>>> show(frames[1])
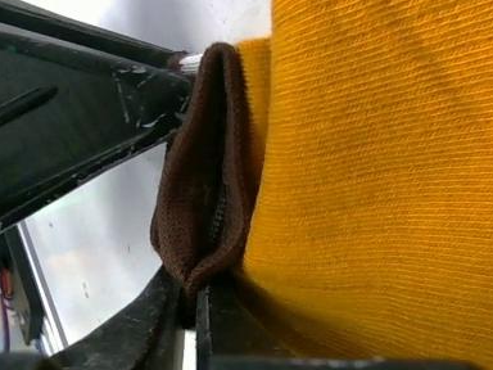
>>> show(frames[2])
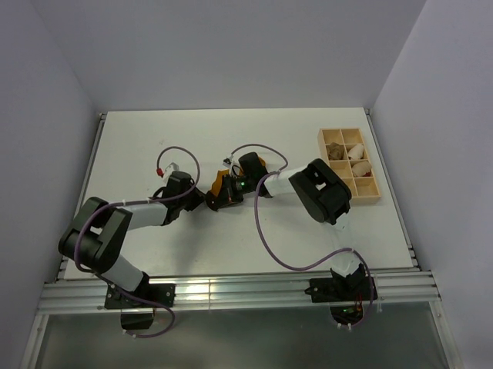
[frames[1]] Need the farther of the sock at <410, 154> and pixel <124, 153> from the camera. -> Pixel <124, 153>.
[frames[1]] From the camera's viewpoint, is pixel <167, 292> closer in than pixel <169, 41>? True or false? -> True.
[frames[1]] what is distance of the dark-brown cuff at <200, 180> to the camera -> 12.2 cm.
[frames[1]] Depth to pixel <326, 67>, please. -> 9.4 cm.
